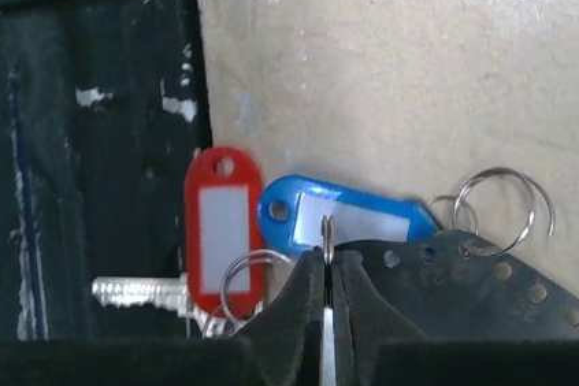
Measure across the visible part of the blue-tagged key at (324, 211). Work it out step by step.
True size ≈ 4.2 cm
Edges: (258, 221), (409, 200)
Size in the image = √((409 - 258)² + (221 - 200)²) = 152 px
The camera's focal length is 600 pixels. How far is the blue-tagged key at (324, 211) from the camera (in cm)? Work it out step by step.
Depth = focal length · true size / size in the image = 600 · 4.2 / 152 = 16.6 cm
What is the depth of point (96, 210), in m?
0.18
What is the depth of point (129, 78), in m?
0.18
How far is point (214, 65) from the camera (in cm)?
17.5
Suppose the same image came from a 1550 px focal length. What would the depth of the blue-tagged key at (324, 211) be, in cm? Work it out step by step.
Depth = focal length · true size / size in the image = 1550 · 4.2 / 152 = 42.8 cm
